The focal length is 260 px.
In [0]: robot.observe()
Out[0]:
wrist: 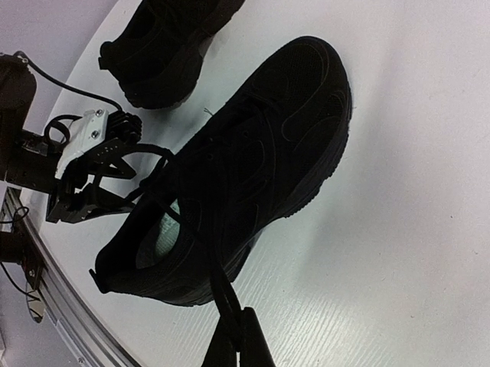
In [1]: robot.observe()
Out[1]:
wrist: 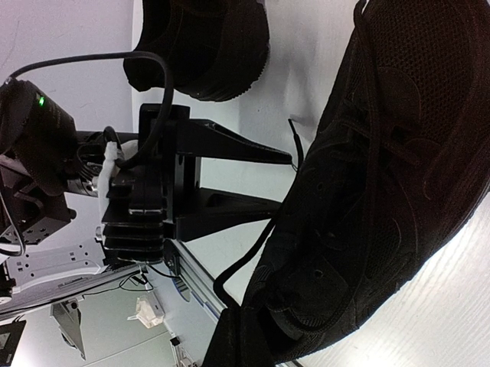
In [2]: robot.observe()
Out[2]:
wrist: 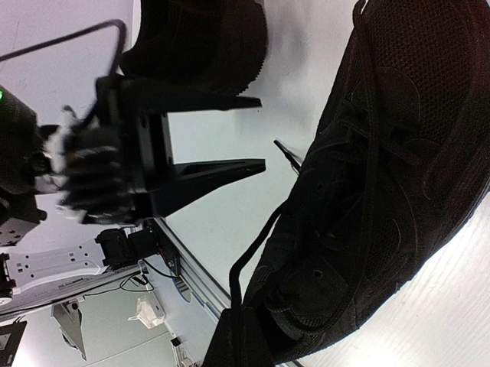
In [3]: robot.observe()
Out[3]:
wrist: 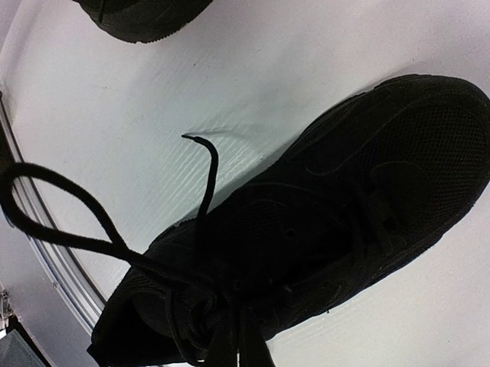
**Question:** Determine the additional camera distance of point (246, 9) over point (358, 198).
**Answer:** The depth of point (246, 9) exceeds that of point (358, 198) by 69 mm.

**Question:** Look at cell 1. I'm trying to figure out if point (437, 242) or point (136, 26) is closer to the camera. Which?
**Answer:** From the camera's viewpoint, the closer of point (437, 242) and point (136, 26) is point (437, 242).

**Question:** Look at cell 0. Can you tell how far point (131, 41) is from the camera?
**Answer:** The image puts point (131, 41) at a depth of 238 mm.

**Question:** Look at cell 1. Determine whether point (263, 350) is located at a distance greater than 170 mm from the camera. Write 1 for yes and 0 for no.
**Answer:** 0

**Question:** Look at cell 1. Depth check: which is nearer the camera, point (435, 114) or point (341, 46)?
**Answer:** Of point (435, 114) and point (341, 46), the lower depth value goes to point (435, 114).

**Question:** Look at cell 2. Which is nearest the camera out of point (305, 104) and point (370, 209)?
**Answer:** Of point (305, 104) and point (370, 209), nearest the camera position is point (370, 209).

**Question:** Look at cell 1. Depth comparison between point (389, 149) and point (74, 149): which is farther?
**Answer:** Measured from the camera, the farther of point (389, 149) and point (74, 149) is point (74, 149).

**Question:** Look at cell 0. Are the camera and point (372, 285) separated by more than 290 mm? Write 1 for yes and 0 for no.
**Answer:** 0

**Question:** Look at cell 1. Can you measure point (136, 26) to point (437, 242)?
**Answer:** The vector from point (136, 26) to point (437, 242) has a length of 598 mm.

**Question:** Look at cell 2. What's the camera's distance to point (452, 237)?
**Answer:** The distance from the camera to point (452, 237) is 109 mm.

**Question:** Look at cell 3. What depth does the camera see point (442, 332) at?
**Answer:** The distance from the camera to point (442, 332) is 152 mm.

